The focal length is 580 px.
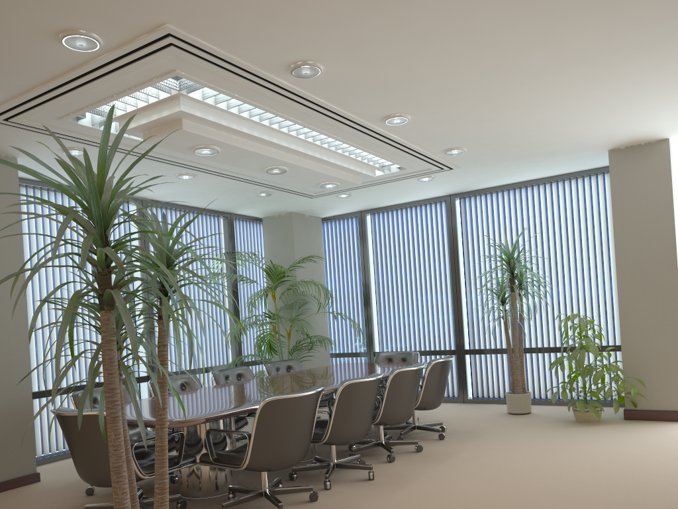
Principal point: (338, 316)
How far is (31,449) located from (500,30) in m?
5.22

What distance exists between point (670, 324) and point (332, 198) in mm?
4496

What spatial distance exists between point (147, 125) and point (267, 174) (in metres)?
1.60

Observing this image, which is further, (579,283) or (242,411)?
(579,283)

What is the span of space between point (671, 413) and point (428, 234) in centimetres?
411

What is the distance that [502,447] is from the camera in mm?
5652

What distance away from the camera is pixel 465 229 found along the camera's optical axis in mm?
8560

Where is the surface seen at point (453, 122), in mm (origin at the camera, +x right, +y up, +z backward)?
(1034, 1752, -5286)

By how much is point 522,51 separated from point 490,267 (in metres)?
4.69

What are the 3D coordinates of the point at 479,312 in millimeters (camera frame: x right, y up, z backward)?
(2030, 61, -8463)

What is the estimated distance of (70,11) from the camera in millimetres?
3073

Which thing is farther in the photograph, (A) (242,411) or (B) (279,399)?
(A) (242,411)

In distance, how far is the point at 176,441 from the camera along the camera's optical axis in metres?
4.71

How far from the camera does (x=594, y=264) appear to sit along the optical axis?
24.8 feet

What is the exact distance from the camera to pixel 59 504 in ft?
15.3

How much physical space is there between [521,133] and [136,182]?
13.8ft

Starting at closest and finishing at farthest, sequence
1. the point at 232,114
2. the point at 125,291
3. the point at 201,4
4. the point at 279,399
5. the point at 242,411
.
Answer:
the point at 125,291
the point at 201,4
the point at 279,399
the point at 242,411
the point at 232,114

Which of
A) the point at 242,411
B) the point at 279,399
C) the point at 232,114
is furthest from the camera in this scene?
the point at 232,114

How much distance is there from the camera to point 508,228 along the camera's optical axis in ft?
26.8

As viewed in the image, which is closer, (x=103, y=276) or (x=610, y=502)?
(x=103, y=276)

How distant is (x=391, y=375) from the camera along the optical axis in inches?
207

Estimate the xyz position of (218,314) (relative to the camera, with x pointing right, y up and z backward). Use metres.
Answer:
(-1.78, 0.03, -8.62)

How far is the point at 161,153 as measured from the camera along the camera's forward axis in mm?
5634
